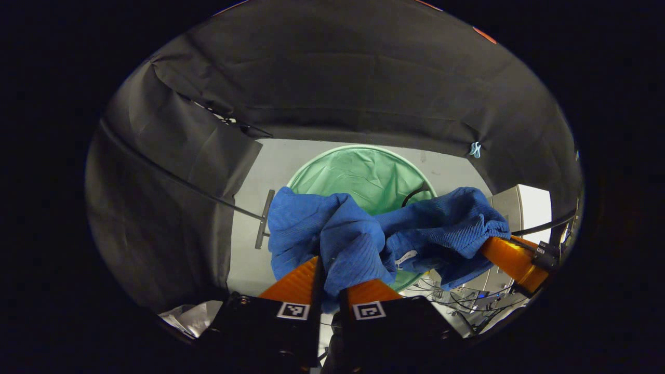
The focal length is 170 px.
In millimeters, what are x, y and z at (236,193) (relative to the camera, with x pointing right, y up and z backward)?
(-536, -27, -829)

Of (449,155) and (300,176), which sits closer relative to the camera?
(300,176)

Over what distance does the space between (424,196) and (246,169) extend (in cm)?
88.2

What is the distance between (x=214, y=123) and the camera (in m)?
0.586

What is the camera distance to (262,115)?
2.220 ft

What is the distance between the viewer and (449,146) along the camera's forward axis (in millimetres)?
812

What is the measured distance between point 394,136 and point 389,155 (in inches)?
20.07

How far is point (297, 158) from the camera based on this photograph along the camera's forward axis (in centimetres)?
88.9

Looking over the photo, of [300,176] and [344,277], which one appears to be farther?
[300,176]

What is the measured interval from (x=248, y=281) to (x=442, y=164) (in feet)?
4.364

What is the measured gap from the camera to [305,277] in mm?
108

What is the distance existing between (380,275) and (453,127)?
0.927m

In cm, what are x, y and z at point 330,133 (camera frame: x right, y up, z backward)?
(-0.8, 33.7, -83.4)

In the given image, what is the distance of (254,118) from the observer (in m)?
0.694

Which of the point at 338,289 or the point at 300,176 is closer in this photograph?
the point at 338,289

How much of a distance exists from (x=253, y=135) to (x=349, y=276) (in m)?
0.975

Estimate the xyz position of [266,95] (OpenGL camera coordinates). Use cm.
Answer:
(-27.3, 44.7, -55.7)

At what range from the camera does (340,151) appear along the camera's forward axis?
0.423 m

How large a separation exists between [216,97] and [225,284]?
110.0cm

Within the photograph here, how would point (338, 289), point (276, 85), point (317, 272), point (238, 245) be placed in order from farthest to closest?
point (238, 245) → point (276, 85) → point (317, 272) → point (338, 289)

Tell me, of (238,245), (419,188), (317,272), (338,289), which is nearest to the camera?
(338,289)

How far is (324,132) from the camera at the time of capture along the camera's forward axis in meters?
0.826

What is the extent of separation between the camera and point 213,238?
65.1 centimetres
